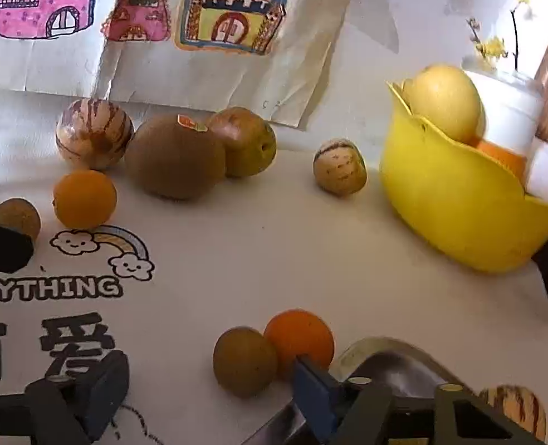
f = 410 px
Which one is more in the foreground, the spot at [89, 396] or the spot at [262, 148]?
the spot at [89, 396]
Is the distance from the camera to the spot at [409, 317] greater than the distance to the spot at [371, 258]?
no
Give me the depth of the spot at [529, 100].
27.8 cm
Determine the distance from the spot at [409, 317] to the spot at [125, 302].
17.6 cm
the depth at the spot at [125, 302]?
18.8 cm
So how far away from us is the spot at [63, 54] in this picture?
25.1 cm
